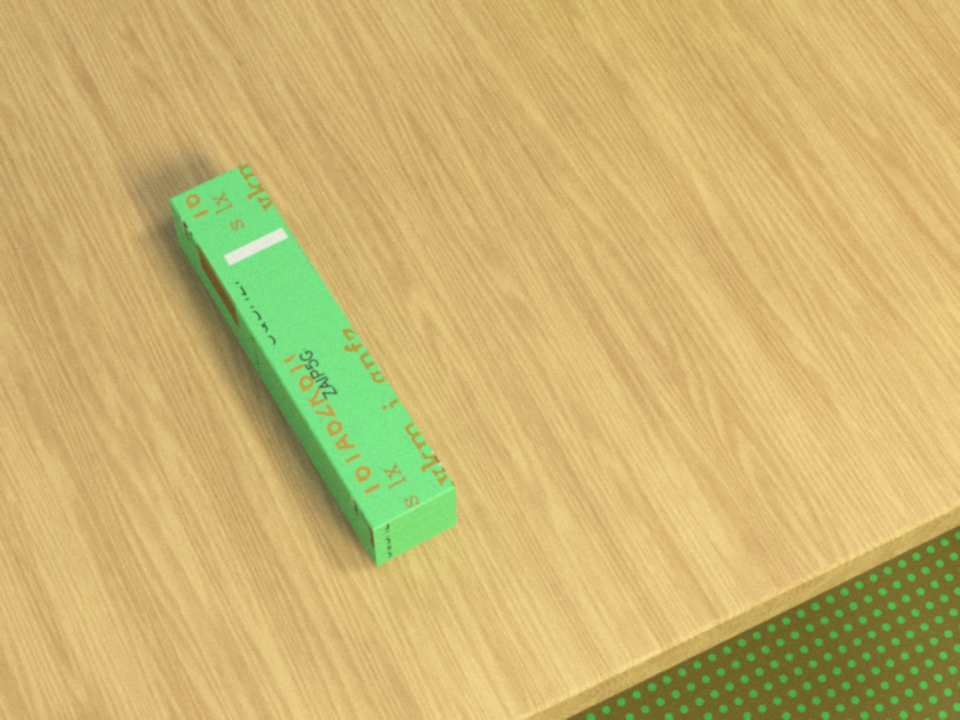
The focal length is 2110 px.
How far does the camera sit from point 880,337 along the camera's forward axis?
993mm

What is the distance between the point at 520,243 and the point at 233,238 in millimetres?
141

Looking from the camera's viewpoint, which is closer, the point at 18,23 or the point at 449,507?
the point at 449,507

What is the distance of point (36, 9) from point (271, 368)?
0.271m

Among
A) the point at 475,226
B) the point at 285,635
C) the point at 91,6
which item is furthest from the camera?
the point at 91,6

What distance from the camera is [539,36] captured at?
3.541ft

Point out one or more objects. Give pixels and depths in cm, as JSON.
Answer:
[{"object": "box", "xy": [315, 365], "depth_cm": 94.1}]

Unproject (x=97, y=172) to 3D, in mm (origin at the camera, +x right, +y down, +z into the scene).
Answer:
(-188, -92, 1039)

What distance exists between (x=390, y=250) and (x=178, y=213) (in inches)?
4.12

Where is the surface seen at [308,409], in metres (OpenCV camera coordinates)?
(-0.075, 0.022, 0.930)

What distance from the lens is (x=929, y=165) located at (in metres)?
1.040

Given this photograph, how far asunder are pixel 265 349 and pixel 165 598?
0.389 ft

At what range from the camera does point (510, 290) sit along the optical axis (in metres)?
1.006

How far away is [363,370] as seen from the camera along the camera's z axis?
939 millimetres

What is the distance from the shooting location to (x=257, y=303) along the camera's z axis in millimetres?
956

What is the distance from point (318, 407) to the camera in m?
0.930

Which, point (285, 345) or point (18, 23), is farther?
point (18, 23)

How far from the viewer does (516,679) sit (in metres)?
0.910
